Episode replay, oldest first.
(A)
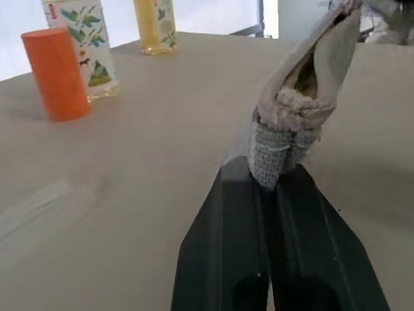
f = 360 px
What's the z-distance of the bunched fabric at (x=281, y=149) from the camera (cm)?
7.2cm
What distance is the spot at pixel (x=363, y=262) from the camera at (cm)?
6.2cm
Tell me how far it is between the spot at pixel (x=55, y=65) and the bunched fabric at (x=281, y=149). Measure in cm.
39.1cm
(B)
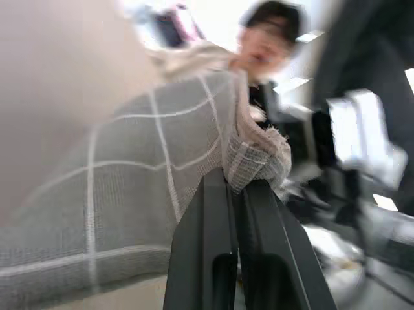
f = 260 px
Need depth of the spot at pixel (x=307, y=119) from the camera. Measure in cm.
20.0cm
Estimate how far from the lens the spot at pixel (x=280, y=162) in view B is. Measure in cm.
8.0cm
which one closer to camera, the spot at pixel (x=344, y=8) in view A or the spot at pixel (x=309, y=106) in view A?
The spot at pixel (x=309, y=106) in view A
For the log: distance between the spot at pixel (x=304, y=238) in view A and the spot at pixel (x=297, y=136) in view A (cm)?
2.0cm
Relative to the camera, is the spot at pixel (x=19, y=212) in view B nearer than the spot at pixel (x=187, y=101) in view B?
Yes
